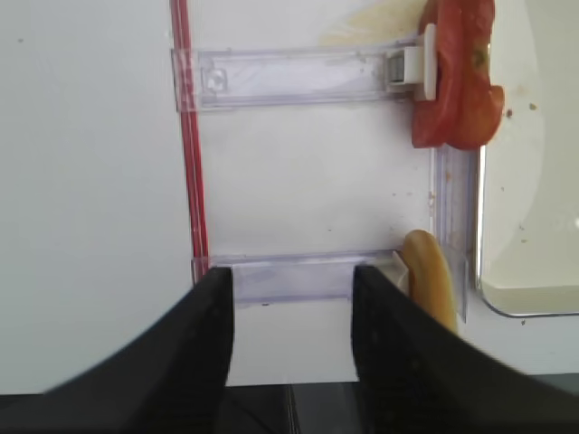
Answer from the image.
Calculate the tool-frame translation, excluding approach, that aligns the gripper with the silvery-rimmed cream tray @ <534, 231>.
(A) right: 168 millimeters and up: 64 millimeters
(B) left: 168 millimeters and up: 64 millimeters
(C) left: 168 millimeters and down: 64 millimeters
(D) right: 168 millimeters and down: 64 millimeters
D

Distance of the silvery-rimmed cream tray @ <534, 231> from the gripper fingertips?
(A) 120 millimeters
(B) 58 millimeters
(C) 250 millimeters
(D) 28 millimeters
C

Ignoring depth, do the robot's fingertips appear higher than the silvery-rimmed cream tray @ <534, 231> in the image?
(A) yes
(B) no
B

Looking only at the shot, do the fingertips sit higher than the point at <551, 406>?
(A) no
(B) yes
B

